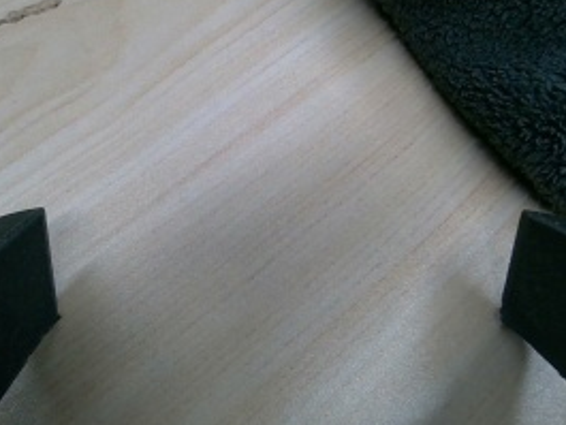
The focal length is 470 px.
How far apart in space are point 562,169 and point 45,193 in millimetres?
121

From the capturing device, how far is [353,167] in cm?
11.7

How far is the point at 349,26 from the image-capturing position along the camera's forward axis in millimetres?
136

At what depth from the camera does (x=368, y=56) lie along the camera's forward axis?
0.132 metres

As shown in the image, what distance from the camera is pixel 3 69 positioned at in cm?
12.0

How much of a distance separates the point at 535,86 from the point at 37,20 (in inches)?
5.33

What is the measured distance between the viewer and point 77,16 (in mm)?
130

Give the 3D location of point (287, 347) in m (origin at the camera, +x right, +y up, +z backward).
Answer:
(0.001, -0.028, -0.098)

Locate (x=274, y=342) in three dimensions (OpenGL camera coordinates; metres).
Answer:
(-0.002, -0.027, -0.098)

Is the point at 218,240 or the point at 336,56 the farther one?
the point at 336,56

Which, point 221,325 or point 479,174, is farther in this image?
point 479,174

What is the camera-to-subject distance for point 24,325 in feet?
0.238

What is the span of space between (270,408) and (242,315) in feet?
0.063

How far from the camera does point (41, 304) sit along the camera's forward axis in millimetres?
78

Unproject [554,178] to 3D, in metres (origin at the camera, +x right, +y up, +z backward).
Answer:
(0.062, 0.008, -0.113)

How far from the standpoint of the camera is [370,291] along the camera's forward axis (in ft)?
0.342

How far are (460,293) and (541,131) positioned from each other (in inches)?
1.72

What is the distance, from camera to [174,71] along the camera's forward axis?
124 millimetres

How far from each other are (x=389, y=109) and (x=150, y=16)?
75 mm

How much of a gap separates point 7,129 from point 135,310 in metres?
0.060
